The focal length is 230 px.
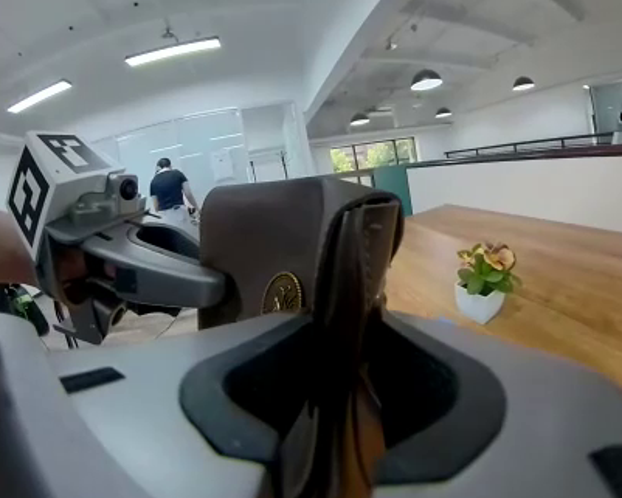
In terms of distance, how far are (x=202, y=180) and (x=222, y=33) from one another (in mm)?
2387

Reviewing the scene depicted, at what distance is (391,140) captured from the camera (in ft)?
16.149

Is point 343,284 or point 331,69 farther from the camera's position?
point 331,69

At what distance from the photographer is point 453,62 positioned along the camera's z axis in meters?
3.289

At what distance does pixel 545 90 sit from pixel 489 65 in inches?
58.28

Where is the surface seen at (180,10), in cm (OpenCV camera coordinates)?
(-188.2, -287.4, 191.1)

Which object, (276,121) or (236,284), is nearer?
(236,284)

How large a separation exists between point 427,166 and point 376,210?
1.303 meters

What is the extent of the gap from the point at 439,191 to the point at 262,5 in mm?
3483

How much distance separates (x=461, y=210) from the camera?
3.017 feet

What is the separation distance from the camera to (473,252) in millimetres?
344

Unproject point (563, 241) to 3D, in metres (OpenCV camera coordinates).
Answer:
(0.692, 0.022, 0.434)

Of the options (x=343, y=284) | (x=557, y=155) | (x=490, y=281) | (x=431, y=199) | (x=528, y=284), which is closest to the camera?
(x=343, y=284)

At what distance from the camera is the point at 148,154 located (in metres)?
3.470

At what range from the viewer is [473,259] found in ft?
1.076

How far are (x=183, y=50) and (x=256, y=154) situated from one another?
2412mm

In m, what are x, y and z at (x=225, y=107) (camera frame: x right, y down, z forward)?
(-1.492, -2.225, 3.360)

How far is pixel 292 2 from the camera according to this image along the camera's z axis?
214.9cm

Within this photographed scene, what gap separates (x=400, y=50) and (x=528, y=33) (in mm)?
2779

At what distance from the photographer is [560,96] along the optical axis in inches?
91.38

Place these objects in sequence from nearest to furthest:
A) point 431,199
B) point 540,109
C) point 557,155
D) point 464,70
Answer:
point 557,155, point 431,199, point 540,109, point 464,70

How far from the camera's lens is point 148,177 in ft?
11.781

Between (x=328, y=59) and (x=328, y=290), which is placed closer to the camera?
(x=328, y=290)
